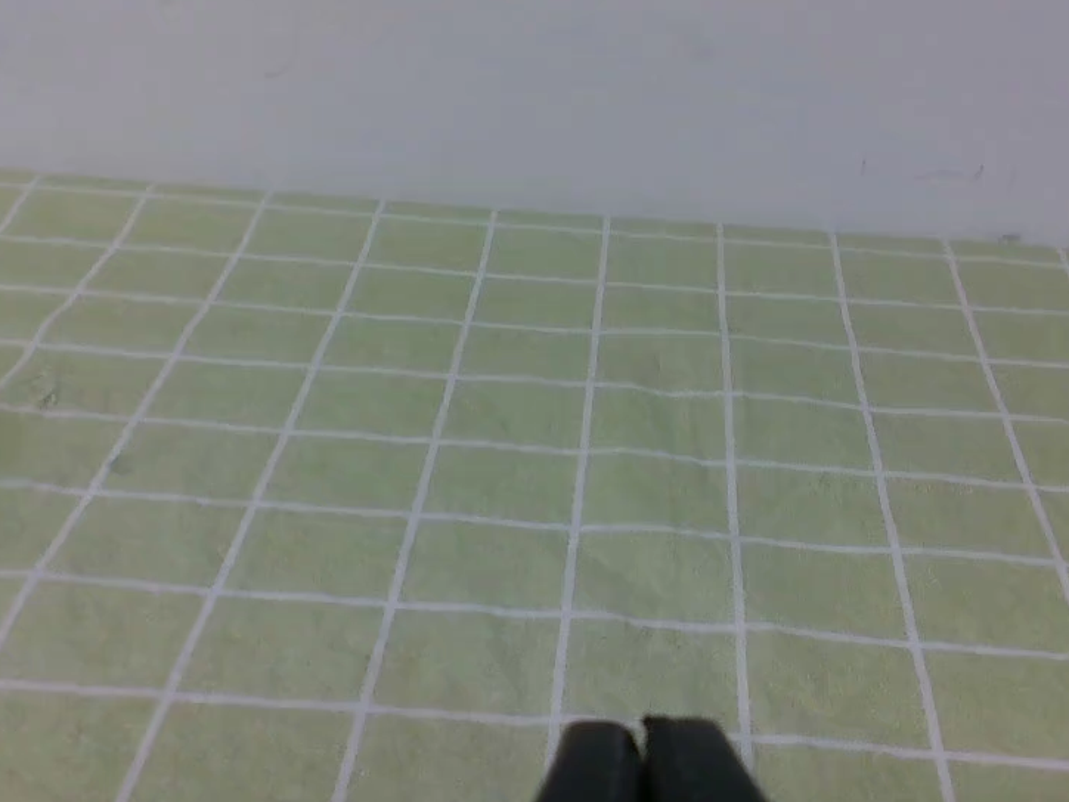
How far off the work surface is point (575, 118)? It's 40 mm up.
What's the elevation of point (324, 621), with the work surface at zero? Its height is 0 mm.
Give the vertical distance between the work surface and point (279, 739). It's 0 mm up.
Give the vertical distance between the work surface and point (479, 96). Its height is 46 mm.
